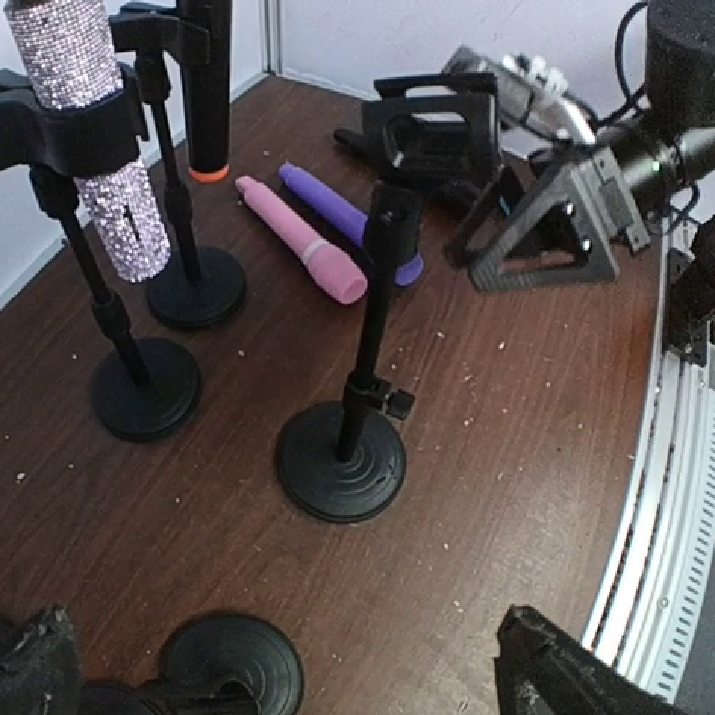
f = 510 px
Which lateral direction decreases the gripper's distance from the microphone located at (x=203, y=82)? Left
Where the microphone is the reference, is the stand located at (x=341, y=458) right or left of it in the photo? Right
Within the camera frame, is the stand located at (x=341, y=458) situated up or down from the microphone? Down
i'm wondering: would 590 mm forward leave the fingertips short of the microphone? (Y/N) N
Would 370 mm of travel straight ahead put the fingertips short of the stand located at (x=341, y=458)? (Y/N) N
